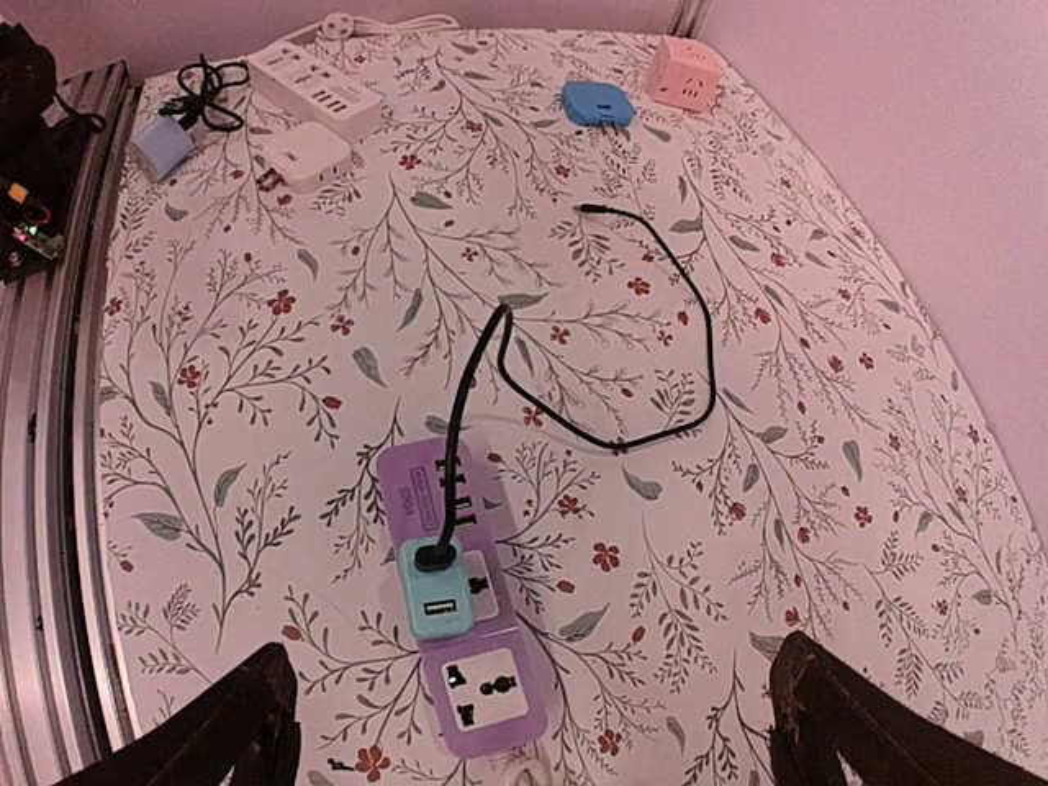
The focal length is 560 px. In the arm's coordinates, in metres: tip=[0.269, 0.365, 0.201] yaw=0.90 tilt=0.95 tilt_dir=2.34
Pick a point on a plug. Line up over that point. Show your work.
Plug: at (438, 596)
Where the gripper would land: (469, 673)
Offset right in the picture: about -0.015 m
Offset up in the picture: about 0.030 m
Picture right, in the arm's axes = (cos(yaw), sin(yaw)) = (cos(0.90), sin(0.90)) = (0.622, 0.783)
Picture up, in the arm's axes = (-sin(yaw), cos(yaw)) = (-0.783, 0.622)
Move = offset right * picture right + offset up * picture up = -0.015 * (0.622, 0.783) + 0.030 * (-0.783, 0.622) = (-0.033, 0.007) m
Goal = tip + move = (0.269, 0.365) + (-0.033, 0.007) = (0.236, 0.372) m
Distance to move = sqrt((-0.033)^2 + 0.007^2) = 0.034 m
Lined up before the move (within 0.02 m)? 0.034 >= 0.02, so no
